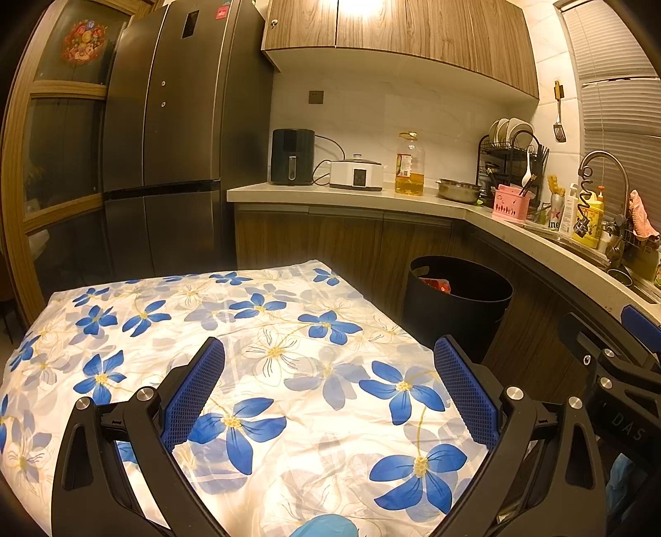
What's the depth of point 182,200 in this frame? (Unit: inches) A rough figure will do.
33 in
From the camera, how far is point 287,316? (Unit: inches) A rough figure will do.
16 in
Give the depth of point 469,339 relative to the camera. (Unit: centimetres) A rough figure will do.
38 cm
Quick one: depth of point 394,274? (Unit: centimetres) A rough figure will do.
106 cm
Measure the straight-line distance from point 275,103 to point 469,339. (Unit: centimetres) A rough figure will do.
155 cm
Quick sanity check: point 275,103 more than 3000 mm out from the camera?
nope
